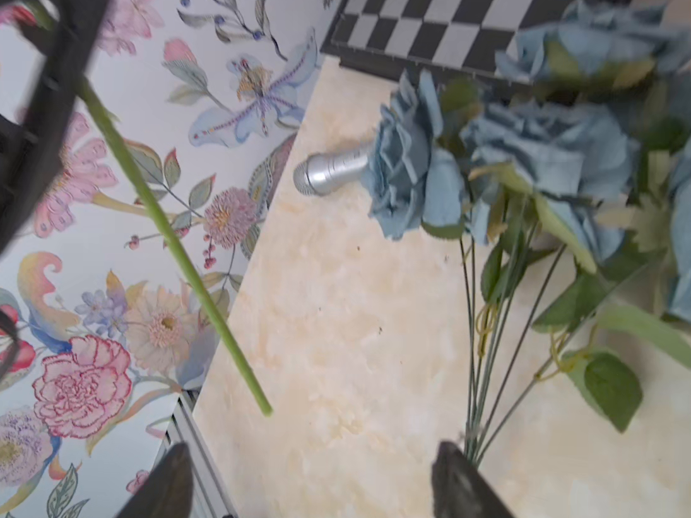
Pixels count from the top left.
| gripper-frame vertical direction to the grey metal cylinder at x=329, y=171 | down |
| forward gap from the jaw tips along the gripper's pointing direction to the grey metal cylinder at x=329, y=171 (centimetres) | 39.2 |
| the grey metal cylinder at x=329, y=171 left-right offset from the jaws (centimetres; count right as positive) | +1.6 |
